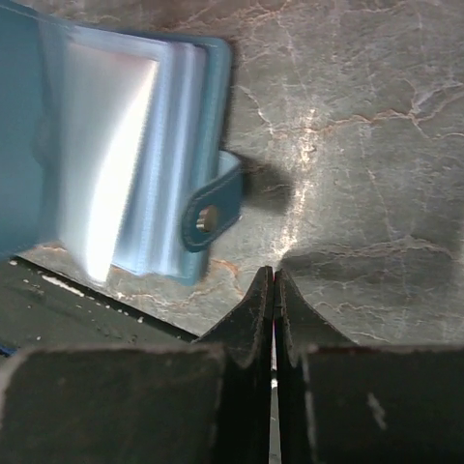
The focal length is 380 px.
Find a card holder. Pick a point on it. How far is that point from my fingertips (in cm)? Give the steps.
Where the fingertips would meet: at (273, 278), depth ≈ 14.9 cm
Card holder: at (97, 123), depth ≈ 15.1 cm
Ahead = object depth - fingertip depth = 15.1 - 14.9 = 0.2 cm
Right of the fingertips ≈ -7.1 cm
Down from the fingertips ≈ -6.2 cm
Straight-line distance = √(ahead² + right² + down²) = √(0.2² + (-7.1)² + (-6.2)²) = 9.4 cm
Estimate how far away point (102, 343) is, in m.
0.207
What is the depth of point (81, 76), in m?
0.153
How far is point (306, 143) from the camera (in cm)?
14.5
